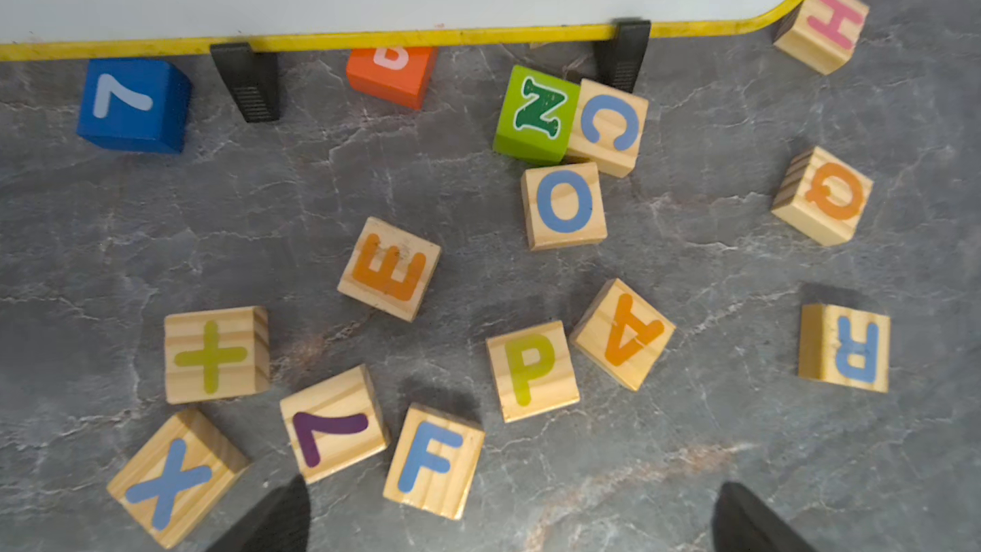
For a loop over y counting down from height-1 in top-left-origin pixel coordinates, which is reached first, the block at (185, 468) or the orange cube at (389, 74)?
The block.
Passing an item from the spot of the block at (185, 468) to the spot of the orange cube at (389, 74), which image direction does it move: left or right?
Right.
Does the orange cube at (389, 74) sit sideways between the plus-sign cube at (217, 342) and the image's right edge?
Yes.
A graduated filter darkens the photo progressively toward its bottom edge. Which of the orange cube at (389, 74) or the plus-sign cube at (217, 342) gets darkened more?
The plus-sign cube.
